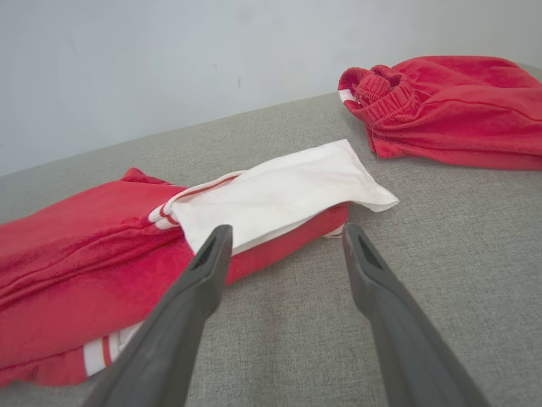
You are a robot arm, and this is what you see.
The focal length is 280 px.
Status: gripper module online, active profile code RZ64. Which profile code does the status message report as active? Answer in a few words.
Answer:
Profile code RZ64
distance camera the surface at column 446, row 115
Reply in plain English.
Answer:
About 18.8 centimeters from the camera.
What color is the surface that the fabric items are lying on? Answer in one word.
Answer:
Gray
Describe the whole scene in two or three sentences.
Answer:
Red fabric items that look like clothing lie on a flat gray surface, with a piece of white fabric on top of the one at the left. Another bunched-up red item sits at the upper right, near a pale wall or panel. Two dark gripper fingers reach in from the bottom of the view.
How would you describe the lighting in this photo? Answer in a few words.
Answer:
Fairly bright and even
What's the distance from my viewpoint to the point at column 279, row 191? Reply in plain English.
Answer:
That's 16.8 centimeters.
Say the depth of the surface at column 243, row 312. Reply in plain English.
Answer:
Close to 16.8 centimeters.
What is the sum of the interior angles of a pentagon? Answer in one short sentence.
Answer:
The interior angles of a pentagon add up to 540 degrees.
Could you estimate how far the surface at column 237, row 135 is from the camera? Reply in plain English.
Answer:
About 32.8 centimeters.
